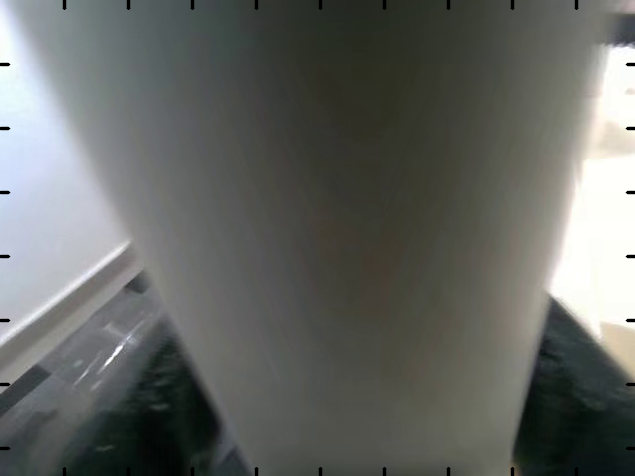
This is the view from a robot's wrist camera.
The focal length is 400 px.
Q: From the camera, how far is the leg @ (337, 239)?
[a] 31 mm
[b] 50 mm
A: b
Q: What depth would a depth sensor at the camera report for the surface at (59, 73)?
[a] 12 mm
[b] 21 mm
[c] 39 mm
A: c
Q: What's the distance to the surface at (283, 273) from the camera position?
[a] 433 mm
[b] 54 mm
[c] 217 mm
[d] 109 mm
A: b
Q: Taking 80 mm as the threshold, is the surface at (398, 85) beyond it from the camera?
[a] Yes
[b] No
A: b
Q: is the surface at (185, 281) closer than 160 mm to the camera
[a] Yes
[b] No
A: a
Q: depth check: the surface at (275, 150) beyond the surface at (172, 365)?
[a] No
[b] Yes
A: a
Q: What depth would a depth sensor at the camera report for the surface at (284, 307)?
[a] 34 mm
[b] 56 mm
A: b
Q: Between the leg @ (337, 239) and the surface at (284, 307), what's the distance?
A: 13 mm.
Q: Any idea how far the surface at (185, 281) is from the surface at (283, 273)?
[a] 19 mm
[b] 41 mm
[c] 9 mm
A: a
